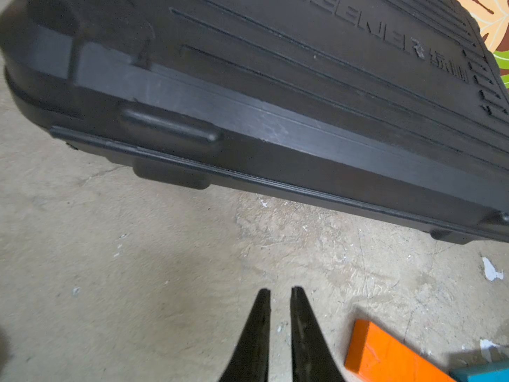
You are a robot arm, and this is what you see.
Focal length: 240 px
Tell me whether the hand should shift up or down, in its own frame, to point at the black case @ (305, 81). up
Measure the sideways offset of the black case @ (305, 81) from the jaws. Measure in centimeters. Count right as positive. +1.1
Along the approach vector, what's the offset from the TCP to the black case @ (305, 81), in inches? 2.7
